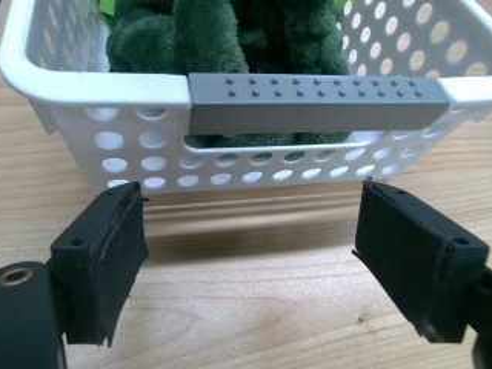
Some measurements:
the grey handle aperture needed: 0.016 metres.
the grey handle depth: 0.092 metres.
